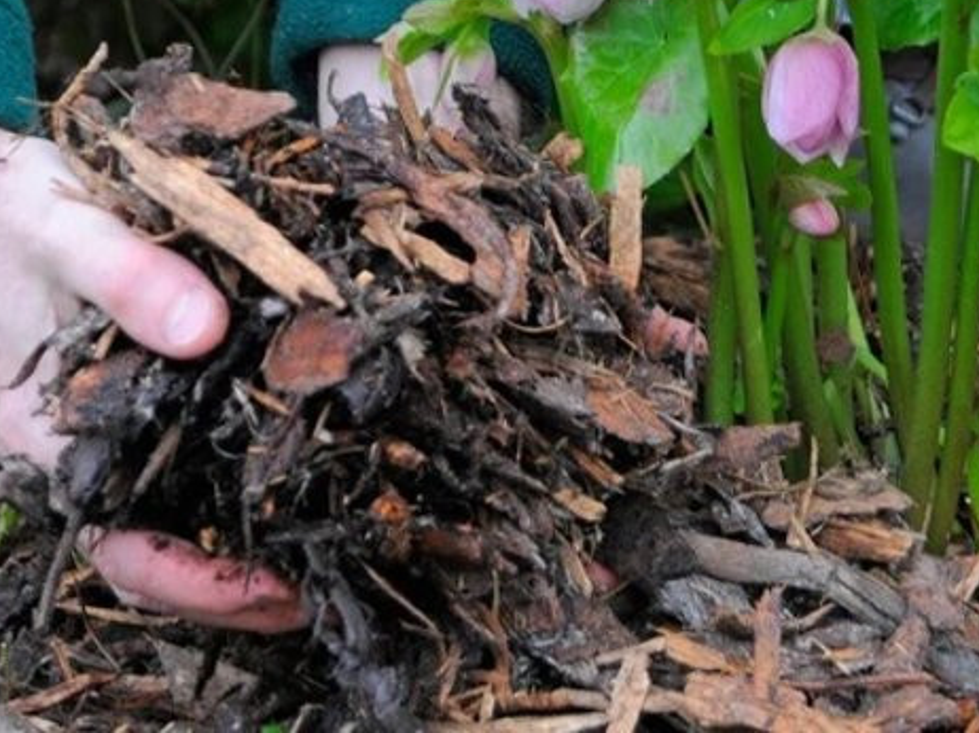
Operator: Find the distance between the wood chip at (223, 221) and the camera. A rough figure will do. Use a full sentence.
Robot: The wood chip at (223, 221) sits 106 cm from the camera.
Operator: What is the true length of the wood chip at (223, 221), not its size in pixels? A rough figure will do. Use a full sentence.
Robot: The real-world length of the wood chip at (223, 221) comes to approximately 9 cm.
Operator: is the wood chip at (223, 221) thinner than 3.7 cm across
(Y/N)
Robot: Y
